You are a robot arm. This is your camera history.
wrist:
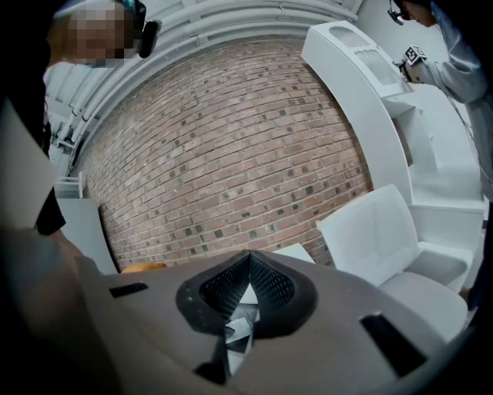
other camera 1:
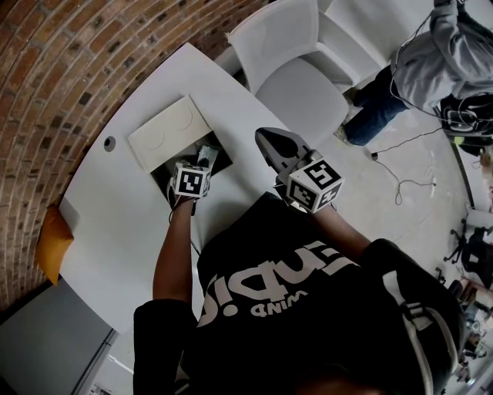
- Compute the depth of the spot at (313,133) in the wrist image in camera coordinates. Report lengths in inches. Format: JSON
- {"result_in": 22.4}
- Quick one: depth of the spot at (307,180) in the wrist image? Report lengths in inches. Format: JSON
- {"result_in": 22.6}
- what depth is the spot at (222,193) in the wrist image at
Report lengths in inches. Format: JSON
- {"result_in": 23.7}
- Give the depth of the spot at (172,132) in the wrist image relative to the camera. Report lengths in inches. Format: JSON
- {"result_in": 24.3}
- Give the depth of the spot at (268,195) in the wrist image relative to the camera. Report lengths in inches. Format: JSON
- {"result_in": 23.2}
